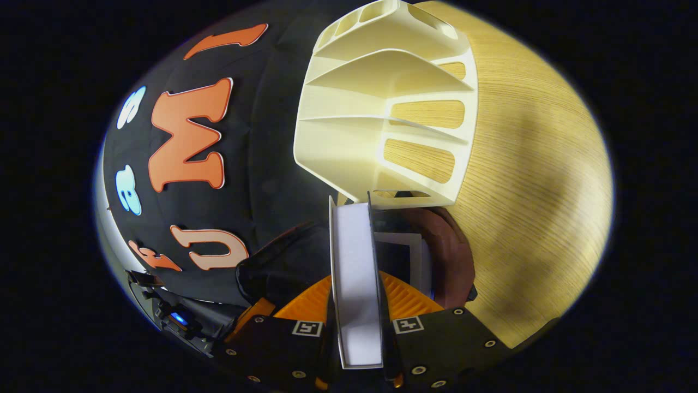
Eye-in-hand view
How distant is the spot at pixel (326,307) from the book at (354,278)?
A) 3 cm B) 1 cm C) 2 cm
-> A
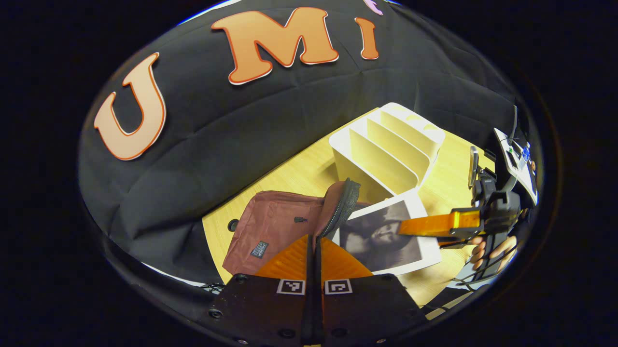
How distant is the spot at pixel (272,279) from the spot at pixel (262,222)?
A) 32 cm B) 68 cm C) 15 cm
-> A
